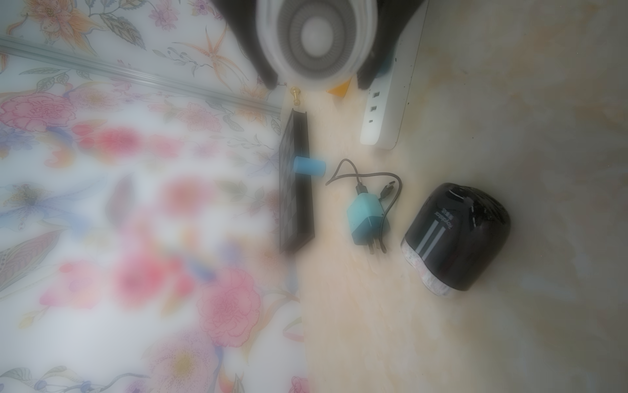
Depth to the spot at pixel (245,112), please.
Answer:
~93.4 cm.
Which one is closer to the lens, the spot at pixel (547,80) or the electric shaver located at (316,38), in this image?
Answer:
The electric shaver located at (316,38).
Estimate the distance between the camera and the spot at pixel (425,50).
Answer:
~21.7 cm.
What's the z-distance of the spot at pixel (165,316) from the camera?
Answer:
~43.1 cm.
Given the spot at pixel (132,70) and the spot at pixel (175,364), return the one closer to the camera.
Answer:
The spot at pixel (175,364).
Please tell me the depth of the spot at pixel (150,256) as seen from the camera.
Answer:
~48.6 cm.
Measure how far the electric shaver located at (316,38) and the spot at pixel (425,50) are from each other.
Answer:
~20.9 cm.
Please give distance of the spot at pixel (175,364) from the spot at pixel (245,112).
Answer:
~82.8 cm.
